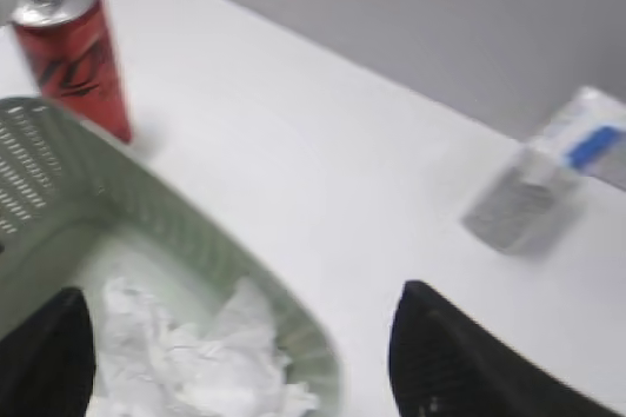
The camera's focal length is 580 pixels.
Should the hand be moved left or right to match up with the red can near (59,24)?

Left

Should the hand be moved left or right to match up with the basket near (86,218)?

Left

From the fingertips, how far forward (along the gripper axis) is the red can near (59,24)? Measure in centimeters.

Around 19.0 centimeters

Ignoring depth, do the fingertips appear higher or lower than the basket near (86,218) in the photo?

Lower

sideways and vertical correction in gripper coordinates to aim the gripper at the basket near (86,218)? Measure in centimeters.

Left 10.0 centimeters, down 8.6 centimeters

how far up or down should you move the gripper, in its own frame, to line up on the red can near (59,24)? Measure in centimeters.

Up 4.0 centimeters

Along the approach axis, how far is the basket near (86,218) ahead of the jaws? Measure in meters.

Around 0.244 meters

